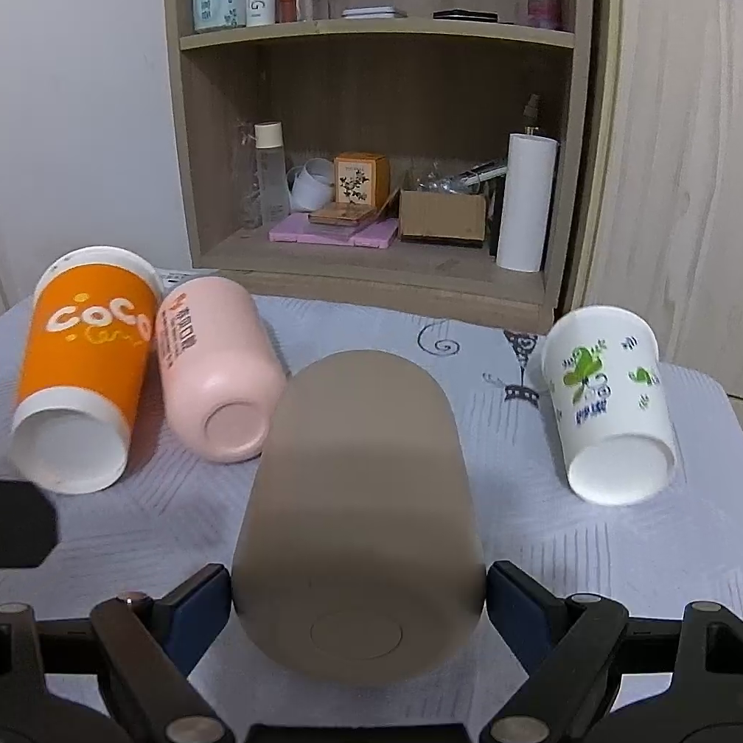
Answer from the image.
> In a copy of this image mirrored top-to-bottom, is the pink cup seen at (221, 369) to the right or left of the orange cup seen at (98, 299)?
right
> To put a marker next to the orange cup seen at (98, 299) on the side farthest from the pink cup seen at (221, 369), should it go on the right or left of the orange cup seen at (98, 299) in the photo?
left
